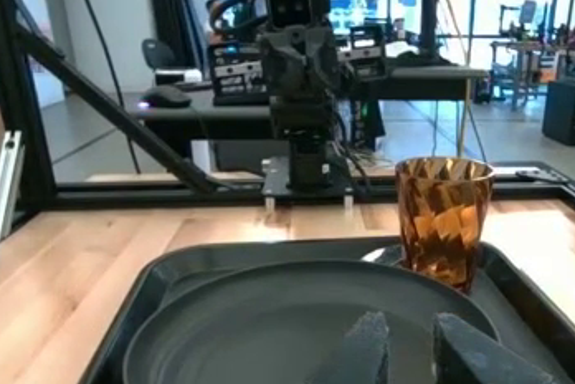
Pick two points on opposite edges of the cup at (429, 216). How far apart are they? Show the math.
Actual size ~ 7.9 cm
Endpoints: (398, 210), (481, 228)
Size in the image = sqrt((481 - 398)**2 + (228 - 210)**2) = 85 px
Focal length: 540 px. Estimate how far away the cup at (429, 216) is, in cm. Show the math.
Distance = focal length * actual size / size in the image = 540 * 7.9 / 85 = 50.2 cm
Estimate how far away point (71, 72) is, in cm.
66.5
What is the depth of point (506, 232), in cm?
66.2
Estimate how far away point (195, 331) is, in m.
0.398
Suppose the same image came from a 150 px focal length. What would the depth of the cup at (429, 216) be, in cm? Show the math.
Distance = focal length * actual size / size in the image = 150 * 7.9 / 85 = 13.9 cm
